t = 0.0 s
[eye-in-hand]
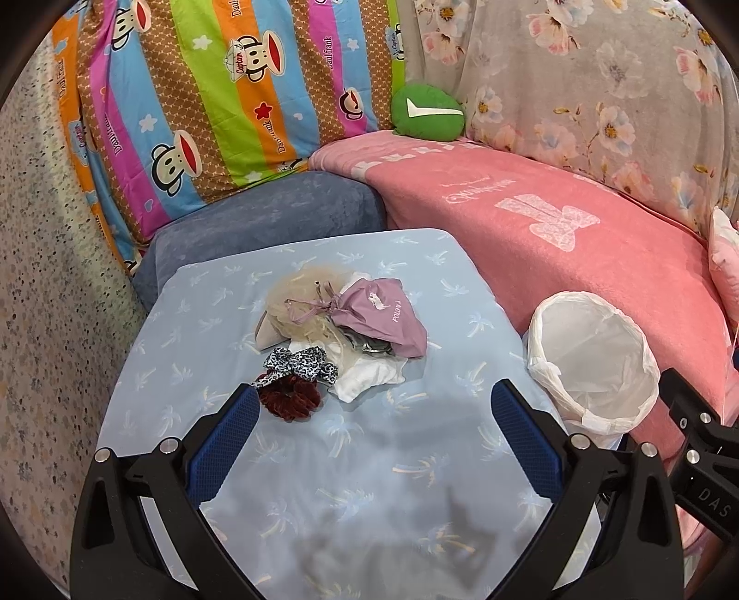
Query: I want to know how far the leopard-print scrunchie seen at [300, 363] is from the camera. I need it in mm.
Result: I'd say 305 millimeters.
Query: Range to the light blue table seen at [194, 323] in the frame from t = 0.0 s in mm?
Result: Looks like 428 millimeters.
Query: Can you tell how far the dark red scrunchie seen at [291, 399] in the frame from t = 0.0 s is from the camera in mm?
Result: The dark red scrunchie seen at [291, 399] in the frame from t = 0.0 s sits about 292 millimeters away.
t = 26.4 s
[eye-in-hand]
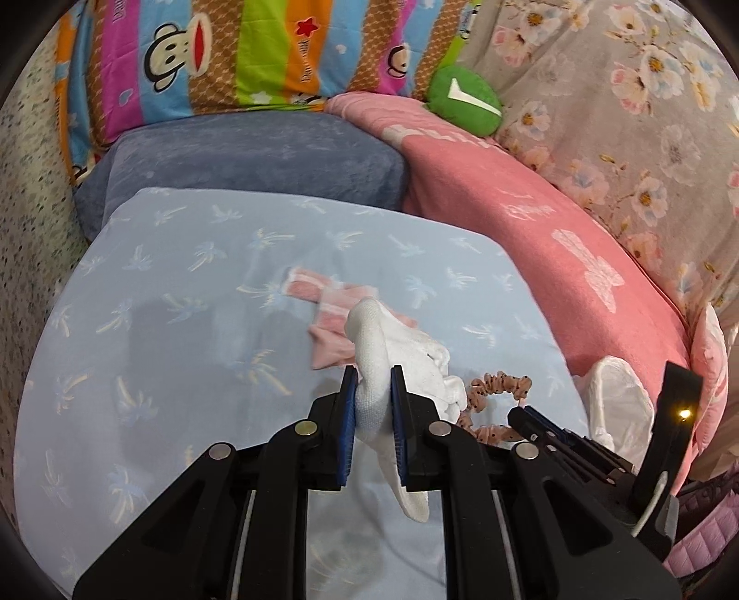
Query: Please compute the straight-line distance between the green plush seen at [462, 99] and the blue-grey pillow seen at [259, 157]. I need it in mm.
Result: Close to 915 millimeters.
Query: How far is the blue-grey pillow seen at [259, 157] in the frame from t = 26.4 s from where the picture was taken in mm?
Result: 464 millimeters or so.
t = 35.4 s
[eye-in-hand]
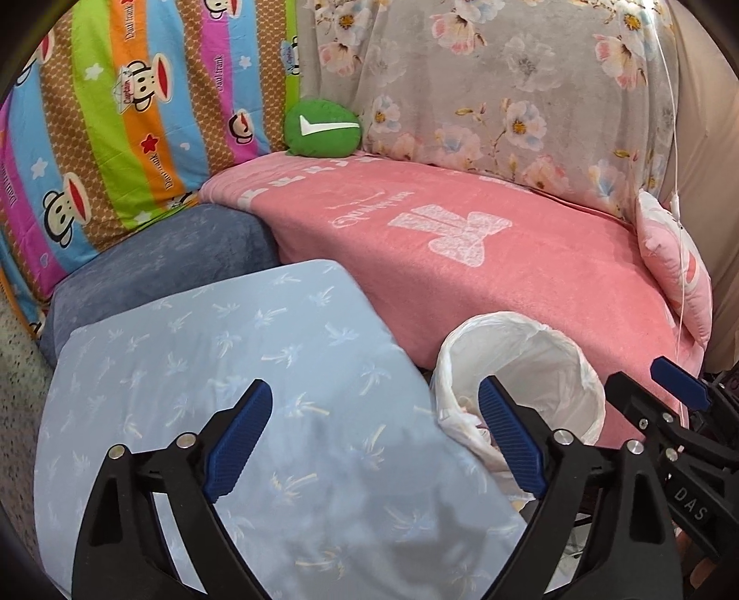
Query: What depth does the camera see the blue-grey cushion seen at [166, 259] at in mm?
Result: I'd say 581 millimeters.
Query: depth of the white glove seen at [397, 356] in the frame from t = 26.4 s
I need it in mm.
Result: About 140 millimeters.
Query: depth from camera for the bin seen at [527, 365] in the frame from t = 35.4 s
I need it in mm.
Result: Close to 421 millimeters.
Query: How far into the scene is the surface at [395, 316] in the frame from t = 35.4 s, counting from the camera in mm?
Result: The camera is 557 millimeters from the surface at [395, 316] in the frame from t = 35.4 s.
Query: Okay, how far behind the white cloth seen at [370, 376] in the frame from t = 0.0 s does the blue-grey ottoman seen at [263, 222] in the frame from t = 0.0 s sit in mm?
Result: That's about 420 millimeters.
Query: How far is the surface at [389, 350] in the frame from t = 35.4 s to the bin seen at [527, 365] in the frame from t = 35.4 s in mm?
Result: The distance is about 244 millimeters.
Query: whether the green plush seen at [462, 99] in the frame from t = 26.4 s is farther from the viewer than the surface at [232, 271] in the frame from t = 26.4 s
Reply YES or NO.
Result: YES
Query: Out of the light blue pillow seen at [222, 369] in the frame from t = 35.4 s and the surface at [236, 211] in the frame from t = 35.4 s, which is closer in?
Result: The light blue pillow seen at [222, 369] in the frame from t = 35.4 s, by the look of it.
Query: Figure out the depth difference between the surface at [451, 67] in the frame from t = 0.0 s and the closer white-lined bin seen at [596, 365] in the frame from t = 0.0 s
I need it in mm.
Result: The surface at [451, 67] in the frame from t = 0.0 s is 507 millimeters farther back.
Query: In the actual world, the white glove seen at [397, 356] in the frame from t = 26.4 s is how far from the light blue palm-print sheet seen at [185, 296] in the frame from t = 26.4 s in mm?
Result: Somewhere around 223 millimeters.
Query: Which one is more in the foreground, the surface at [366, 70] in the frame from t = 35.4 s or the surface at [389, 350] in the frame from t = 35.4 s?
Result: The closer one is the surface at [389, 350] in the frame from t = 35.4 s.
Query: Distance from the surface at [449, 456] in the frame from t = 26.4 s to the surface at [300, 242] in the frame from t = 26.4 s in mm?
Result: approx 306 millimeters
